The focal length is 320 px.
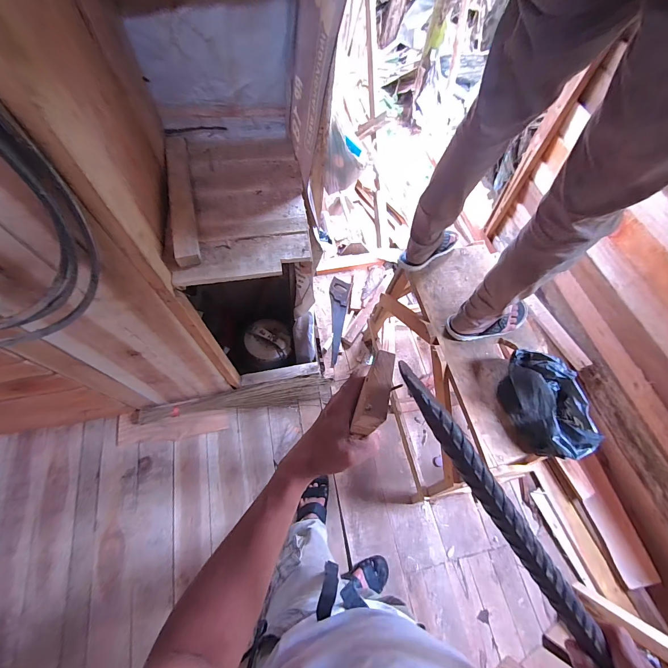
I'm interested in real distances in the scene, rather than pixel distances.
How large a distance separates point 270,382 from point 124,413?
0.640 meters

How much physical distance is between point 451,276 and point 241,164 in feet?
2.424

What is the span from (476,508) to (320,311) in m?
1.101

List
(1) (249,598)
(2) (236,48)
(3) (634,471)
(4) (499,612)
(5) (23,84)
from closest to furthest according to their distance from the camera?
(1) (249,598)
(5) (23,84)
(2) (236,48)
(4) (499,612)
(3) (634,471)

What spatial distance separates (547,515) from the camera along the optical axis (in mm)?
1243

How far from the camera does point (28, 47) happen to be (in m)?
0.386

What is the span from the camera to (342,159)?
1.214 m

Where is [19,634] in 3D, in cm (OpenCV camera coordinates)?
(-109.1, 104.0, 110.7)

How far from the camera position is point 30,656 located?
1.105m

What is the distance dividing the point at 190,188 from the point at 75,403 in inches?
40.55

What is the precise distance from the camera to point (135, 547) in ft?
3.974

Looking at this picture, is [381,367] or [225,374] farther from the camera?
[225,374]

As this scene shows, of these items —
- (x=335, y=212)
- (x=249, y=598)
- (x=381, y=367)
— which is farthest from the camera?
(x=335, y=212)

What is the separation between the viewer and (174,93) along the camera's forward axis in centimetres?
85.7

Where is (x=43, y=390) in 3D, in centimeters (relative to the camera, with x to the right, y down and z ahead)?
(-104.9, 20.4, 115.4)

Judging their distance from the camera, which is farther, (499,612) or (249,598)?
(499,612)

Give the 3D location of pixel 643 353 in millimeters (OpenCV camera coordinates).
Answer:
(1105, 70, 1140)

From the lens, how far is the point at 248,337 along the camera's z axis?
66.59 inches

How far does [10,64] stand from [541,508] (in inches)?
69.76

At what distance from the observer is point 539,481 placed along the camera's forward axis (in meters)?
1.288

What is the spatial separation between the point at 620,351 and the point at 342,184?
1.261 meters

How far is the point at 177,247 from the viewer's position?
0.770 metres

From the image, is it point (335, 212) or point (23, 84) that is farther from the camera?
point (335, 212)
